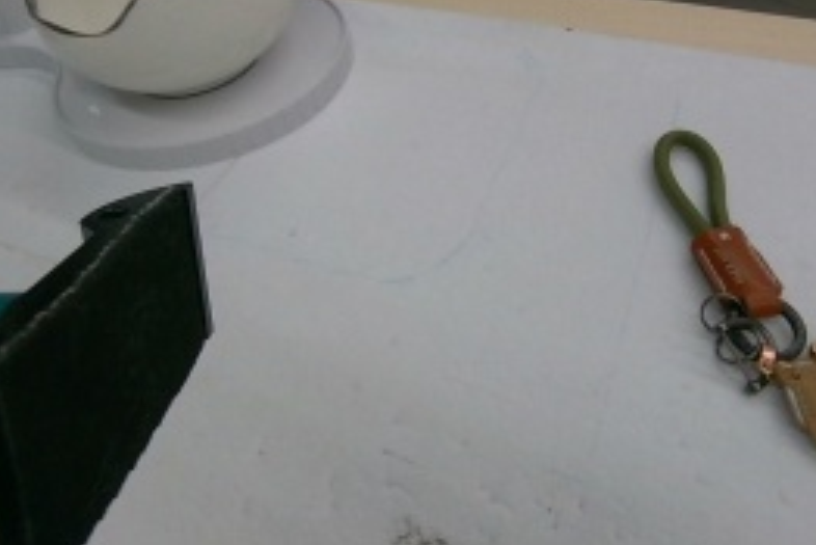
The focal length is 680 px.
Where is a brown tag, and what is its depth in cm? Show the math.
Location: (736, 269)
Edges: (708, 232), (771, 317)
Apparent size = √((771 − 708)² + (317 − 232)²) = 106 px
Actual size ≈ 3.9 cm
Depth = focal length × actual size ÷ apparent size = 680 × 3.9 ÷ 106 = 25.0 cm
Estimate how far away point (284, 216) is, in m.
0.309
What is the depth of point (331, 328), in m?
0.265
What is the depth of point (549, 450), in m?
0.223
